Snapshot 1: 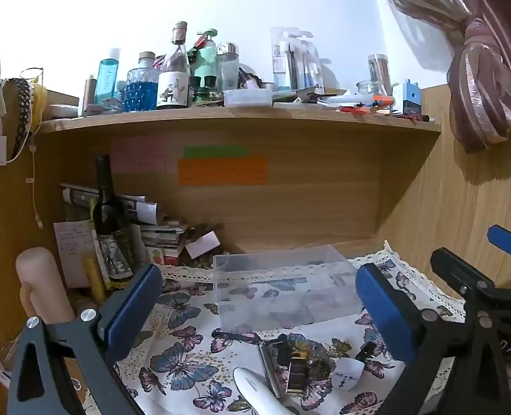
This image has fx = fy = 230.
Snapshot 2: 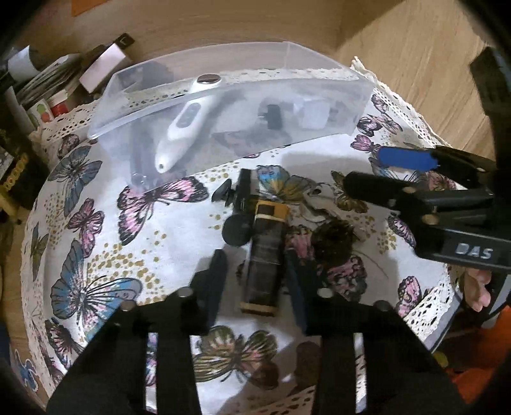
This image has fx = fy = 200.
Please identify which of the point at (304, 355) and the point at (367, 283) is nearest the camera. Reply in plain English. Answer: In the depth comparison of the point at (304, 355) and the point at (367, 283), the closer one is the point at (304, 355).
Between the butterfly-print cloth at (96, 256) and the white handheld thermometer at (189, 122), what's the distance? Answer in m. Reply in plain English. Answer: The straight-line distance between the butterfly-print cloth at (96, 256) and the white handheld thermometer at (189, 122) is 0.123 m.
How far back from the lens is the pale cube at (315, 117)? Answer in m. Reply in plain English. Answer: The depth of the pale cube at (315, 117) is 0.166 m.
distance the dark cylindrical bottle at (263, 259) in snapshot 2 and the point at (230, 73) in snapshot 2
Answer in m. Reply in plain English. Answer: The vector from the dark cylindrical bottle at (263, 259) in snapshot 2 to the point at (230, 73) in snapshot 2 has a length of 0.279 m.
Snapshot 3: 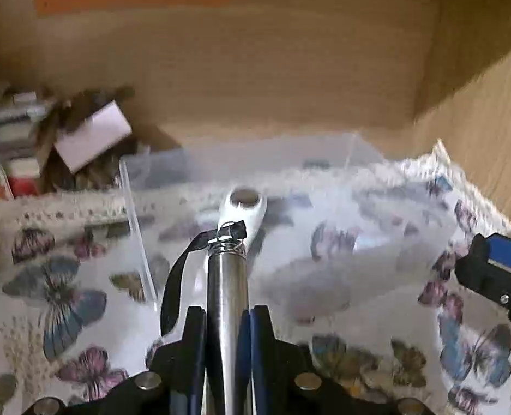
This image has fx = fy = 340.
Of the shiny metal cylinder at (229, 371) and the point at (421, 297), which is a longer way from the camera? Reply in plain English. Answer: Given the shiny metal cylinder at (229, 371) and the point at (421, 297), the farther one from the lens is the point at (421, 297).
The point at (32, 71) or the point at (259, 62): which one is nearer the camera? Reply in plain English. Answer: In this photo, of the point at (32, 71) and the point at (259, 62), the one closer to the camera is the point at (32, 71).
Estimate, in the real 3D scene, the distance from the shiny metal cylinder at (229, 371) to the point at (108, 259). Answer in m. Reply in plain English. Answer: The distance from the shiny metal cylinder at (229, 371) to the point at (108, 259) is 0.212 m.
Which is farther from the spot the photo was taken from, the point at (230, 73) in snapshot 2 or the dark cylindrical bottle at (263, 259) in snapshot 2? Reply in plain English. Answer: Between the point at (230, 73) in snapshot 2 and the dark cylindrical bottle at (263, 259) in snapshot 2, the object deeper in the scene is the point at (230, 73) in snapshot 2.
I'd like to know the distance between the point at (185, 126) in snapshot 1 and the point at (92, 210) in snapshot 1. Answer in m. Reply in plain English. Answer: The actual distance between the point at (185, 126) in snapshot 1 and the point at (92, 210) in snapshot 1 is close to 0.244 m.
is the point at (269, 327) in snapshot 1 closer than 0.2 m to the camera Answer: Nope
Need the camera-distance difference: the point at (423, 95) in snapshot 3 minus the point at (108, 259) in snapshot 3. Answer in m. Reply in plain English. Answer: Subtracting the depth of the point at (108, 259) in snapshot 3 from that of the point at (423, 95) in snapshot 3 gives 0.195 m.
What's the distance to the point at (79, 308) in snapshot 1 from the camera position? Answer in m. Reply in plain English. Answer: The depth of the point at (79, 308) in snapshot 1 is 0.340 m.
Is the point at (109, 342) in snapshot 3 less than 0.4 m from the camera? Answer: Yep
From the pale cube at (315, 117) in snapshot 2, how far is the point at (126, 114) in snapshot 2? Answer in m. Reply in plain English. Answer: The actual distance between the pale cube at (315, 117) in snapshot 2 and the point at (126, 114) in snapshot 2 is close to 0.234 m.
